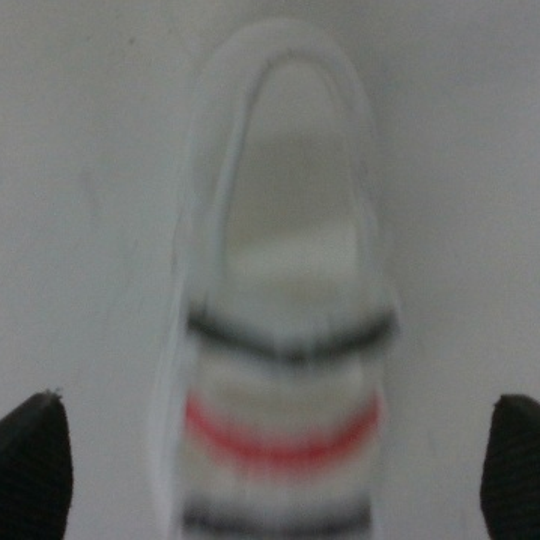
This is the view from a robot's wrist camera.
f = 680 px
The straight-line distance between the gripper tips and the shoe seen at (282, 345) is 4 centimetres.
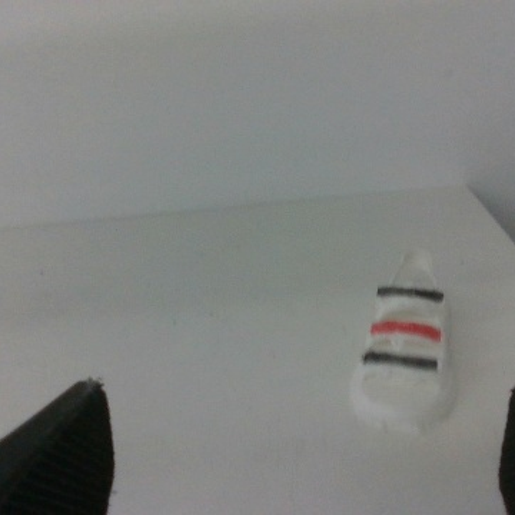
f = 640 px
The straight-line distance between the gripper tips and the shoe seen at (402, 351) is 26 centimetres.
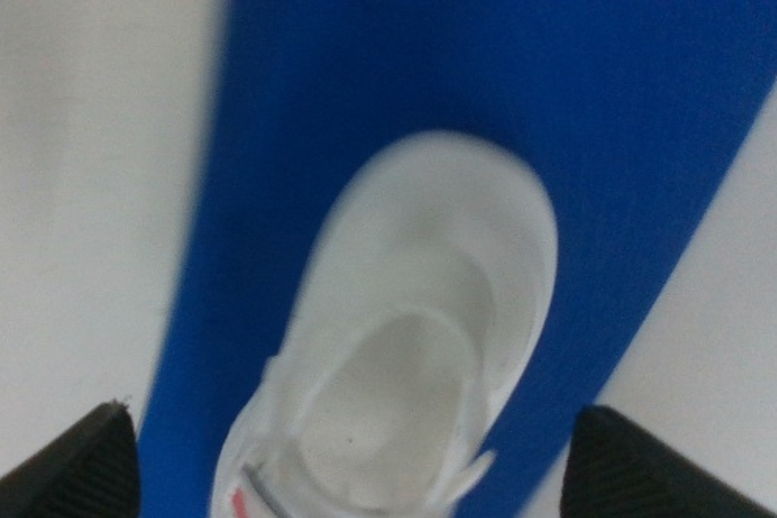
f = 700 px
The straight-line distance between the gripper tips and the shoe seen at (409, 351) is 5 centimetres.
